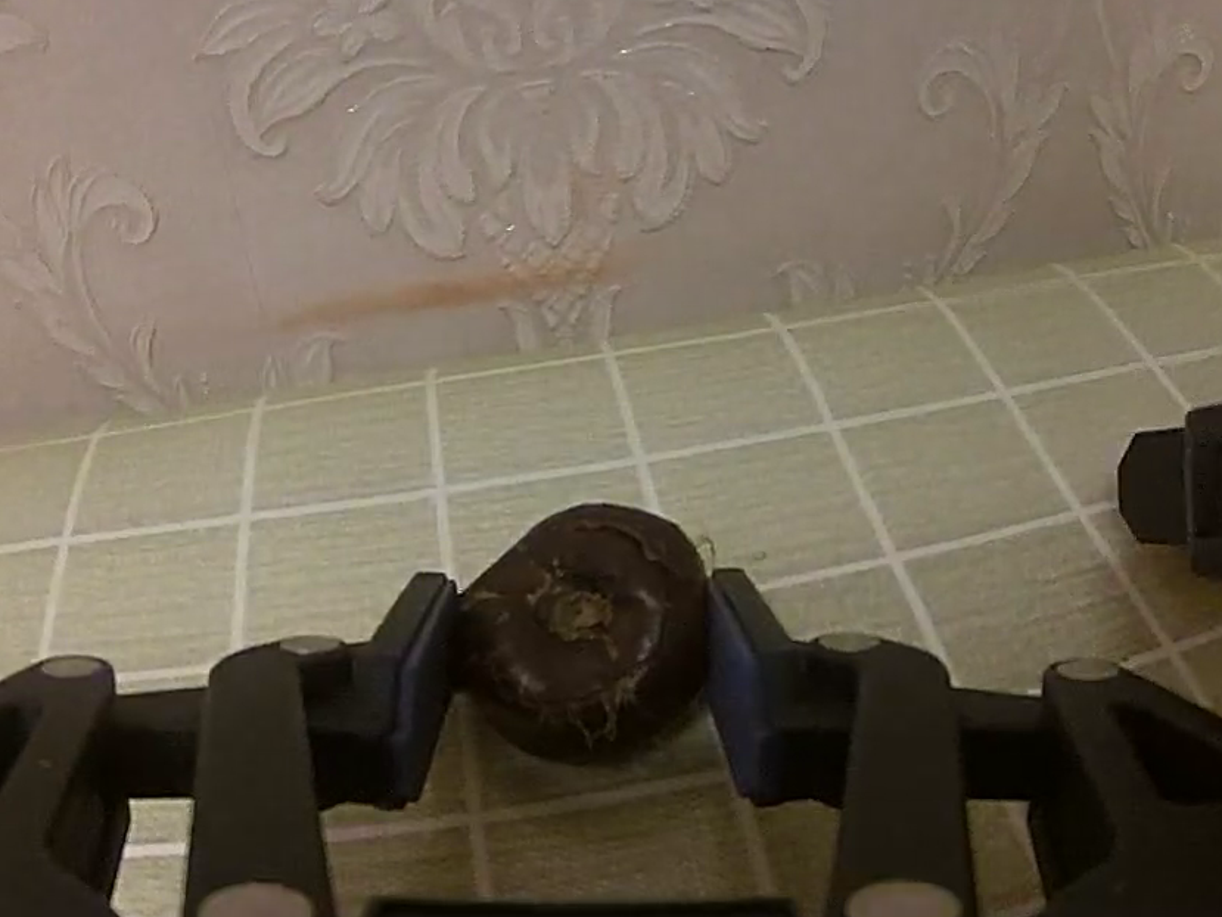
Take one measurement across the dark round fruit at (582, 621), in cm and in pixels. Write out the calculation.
Real span ≈ 3.5 cm
Edge pixels: (577, 764), (587, 505)
Span in pixels = sqrt((587 - 577)^2 + (764 - 505)^2) = 259 px
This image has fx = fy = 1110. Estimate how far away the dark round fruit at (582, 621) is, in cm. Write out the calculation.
Depth = focal length * real span / span in pixels = 1110 * 3.5 / 259 = 15.0 cm
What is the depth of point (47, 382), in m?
0.24
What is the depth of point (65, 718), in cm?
8.2
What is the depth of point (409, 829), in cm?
14.5
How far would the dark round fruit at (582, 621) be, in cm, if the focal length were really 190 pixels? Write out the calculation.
Depth = focal length * real span / span in pixels = 190 * 3.5 / 259 = 2.6 cm
